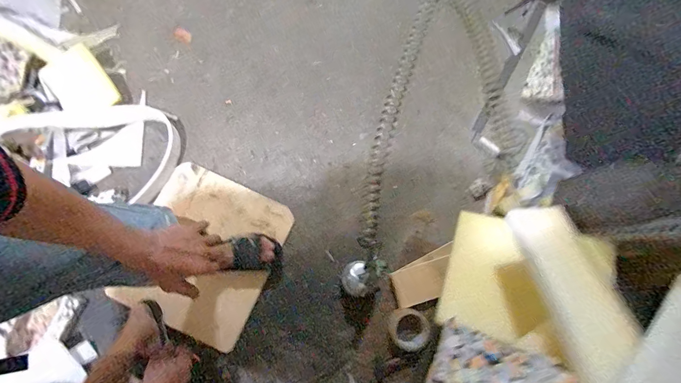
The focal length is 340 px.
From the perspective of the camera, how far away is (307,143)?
1.143 meters

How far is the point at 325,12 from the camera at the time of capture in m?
1.295

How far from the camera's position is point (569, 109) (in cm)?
113.7

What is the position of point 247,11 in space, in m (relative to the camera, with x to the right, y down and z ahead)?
(-0.356, -0.692, 1.291)

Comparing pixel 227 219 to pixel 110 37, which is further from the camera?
pixel 110 37

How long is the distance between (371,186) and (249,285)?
0.501 m

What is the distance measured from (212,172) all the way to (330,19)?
0.726 m

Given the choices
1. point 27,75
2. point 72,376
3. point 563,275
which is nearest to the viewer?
point 563,275

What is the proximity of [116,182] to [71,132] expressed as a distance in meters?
0.205

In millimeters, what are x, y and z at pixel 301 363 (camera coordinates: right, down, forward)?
(-118, 523, 1020)

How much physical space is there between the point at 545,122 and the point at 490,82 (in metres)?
0.234

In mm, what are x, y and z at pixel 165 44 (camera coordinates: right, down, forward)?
(-638, -535, 1228)

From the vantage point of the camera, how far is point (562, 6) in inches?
50.36

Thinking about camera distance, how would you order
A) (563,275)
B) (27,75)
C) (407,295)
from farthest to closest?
(27,75), (407,295), (563,275)

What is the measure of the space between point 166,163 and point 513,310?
1056mm

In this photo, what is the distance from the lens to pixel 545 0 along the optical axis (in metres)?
1.310

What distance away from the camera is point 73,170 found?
1075mm

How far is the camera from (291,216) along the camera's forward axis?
1.108 m

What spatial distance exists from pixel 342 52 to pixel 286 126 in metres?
0.351

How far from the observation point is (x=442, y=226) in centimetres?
109.5

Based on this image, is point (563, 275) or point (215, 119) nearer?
point (563, 275)

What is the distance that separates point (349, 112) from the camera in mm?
1176
